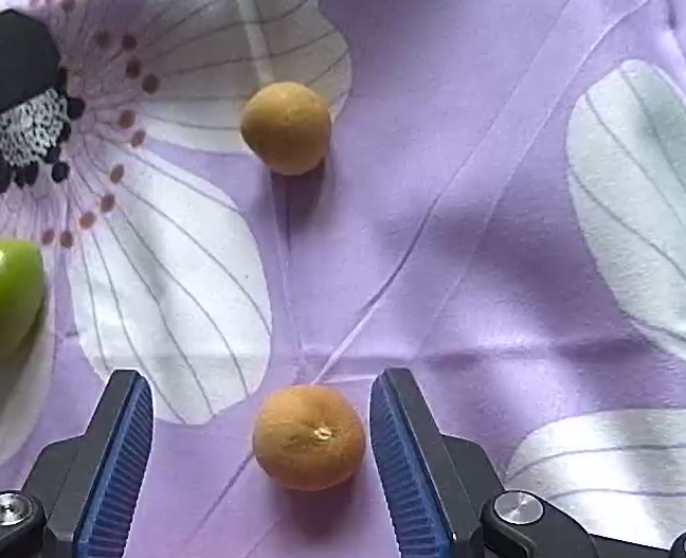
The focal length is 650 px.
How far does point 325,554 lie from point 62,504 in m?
0.10

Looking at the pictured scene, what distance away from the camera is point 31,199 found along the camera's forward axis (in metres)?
0.21

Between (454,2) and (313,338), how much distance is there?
0.339ft

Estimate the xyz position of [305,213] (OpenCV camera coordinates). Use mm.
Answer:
(-11, -19, 188)

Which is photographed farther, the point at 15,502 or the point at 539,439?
the point at 539,439

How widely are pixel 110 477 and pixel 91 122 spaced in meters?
0.16

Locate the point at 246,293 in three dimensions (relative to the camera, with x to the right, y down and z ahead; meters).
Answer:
(-0.028, 0.004, 0.186)

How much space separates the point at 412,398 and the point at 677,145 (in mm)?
93

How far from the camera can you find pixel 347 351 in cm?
17.4

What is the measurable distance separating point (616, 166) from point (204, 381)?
12.3cm

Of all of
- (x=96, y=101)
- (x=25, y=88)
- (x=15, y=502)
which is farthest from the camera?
(x=96, y=101)

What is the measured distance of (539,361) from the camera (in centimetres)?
15.1

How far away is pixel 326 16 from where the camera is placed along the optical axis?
186 mm

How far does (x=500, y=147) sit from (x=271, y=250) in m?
0.07

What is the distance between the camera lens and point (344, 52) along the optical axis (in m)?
0.19

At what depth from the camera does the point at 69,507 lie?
0.257ft

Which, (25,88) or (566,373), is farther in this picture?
(566,373)

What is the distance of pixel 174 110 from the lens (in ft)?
0.67

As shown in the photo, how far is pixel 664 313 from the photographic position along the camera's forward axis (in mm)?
127

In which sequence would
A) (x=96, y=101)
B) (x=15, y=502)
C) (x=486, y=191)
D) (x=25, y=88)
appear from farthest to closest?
(x=96, y=101) > (x=486, y=191) > (x=25, y=88) > (x=15, y=502)

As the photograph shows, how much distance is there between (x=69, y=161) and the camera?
0.687 ft

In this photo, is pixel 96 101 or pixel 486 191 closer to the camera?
pixel 486 191

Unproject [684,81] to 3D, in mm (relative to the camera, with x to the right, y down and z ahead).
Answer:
(98, -53, 161)
